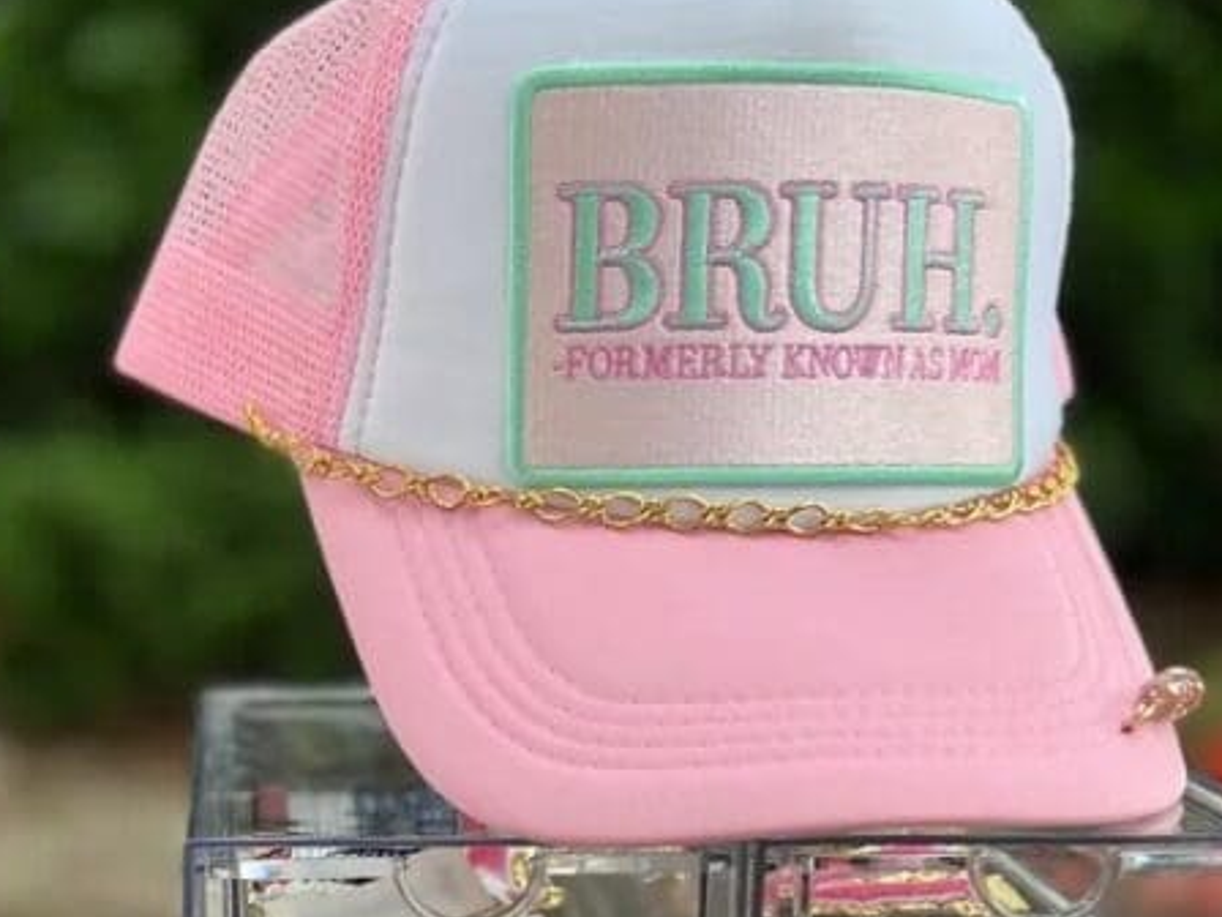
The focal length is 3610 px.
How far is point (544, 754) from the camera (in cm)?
70.6
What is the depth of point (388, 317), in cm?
72.9
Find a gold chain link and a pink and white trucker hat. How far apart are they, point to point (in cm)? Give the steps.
Gold chain link: pixel (672, 503), depth ≈ 72.3 cm
Pink and white trucker hat: pixel (675, 377), depth ≈ 71.9 cm
Difference in the image plane ≈ 2.5 cm
Depth difference = 72.3 - 71.9 = 0.4 cm
Total distance = sqrt(difference in the image plane^2 + depth difference^2) = sqrt(2.5^2 + 0.4^2) = 2.5 cm
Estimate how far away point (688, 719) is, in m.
0.705
